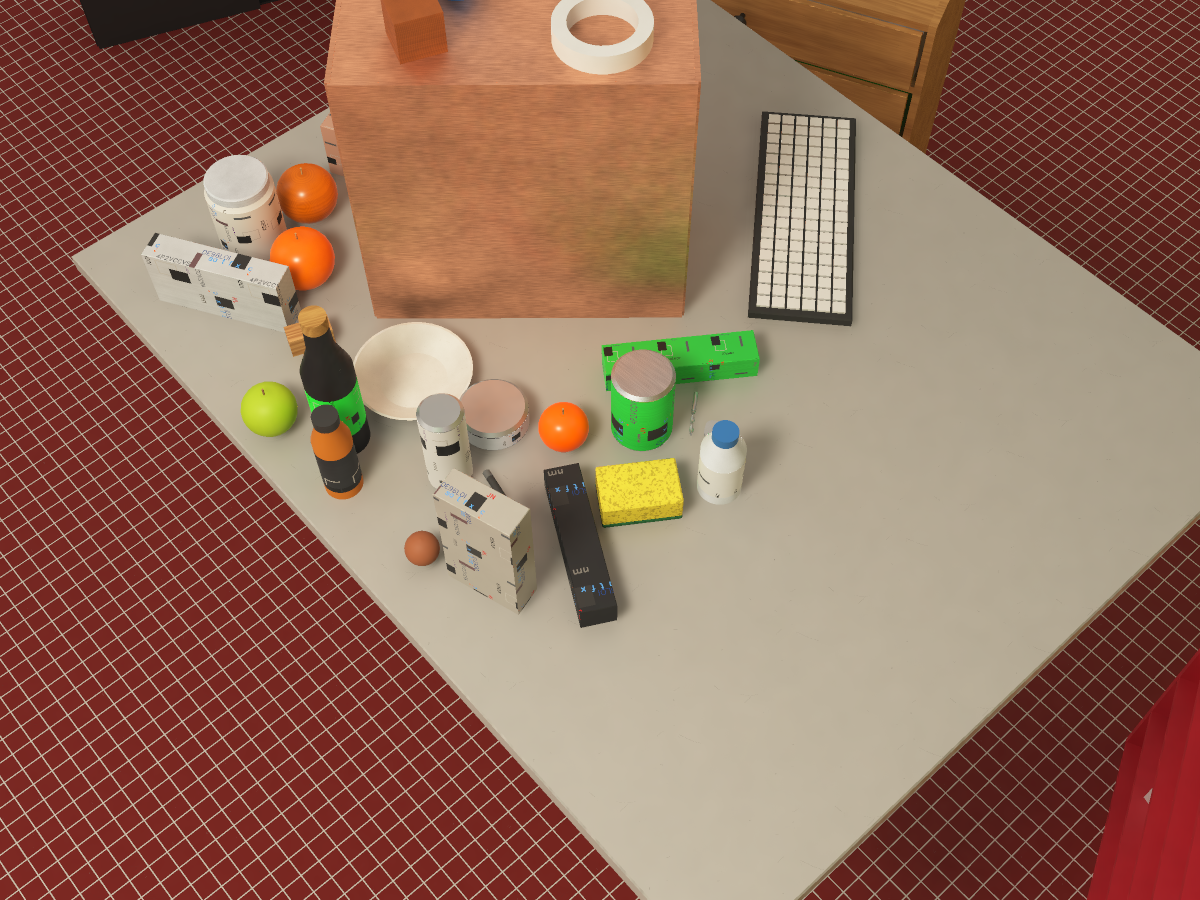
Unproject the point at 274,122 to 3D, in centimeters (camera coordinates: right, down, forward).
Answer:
(-73.7, -74.2, 324.3)

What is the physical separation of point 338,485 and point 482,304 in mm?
308

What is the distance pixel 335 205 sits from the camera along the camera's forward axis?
188.6 centimetres

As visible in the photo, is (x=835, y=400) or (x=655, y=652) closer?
(x=655, y=652)

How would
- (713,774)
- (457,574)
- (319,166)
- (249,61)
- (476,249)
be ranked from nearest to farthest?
(713,774) → (457,574) → (476,249) → (319,166) → (249,61)

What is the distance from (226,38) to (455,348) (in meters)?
1.972

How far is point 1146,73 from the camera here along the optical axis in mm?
3320

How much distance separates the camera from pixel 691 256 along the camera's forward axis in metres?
1.866

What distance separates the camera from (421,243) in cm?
169.2

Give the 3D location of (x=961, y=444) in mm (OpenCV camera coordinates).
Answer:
(431, -7, 1706)

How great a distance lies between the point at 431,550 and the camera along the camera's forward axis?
1.593m

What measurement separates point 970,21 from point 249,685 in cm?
226.7

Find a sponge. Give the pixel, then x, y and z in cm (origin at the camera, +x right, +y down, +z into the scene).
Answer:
(639,492), at (4.5, 4.8, 162.6)

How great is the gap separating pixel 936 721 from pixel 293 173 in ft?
3.431

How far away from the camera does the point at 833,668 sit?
1.549 m

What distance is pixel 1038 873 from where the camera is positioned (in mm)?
2314

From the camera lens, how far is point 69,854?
7.664 feet

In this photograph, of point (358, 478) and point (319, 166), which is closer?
point (358, 478)

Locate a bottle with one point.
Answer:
(721, 464)
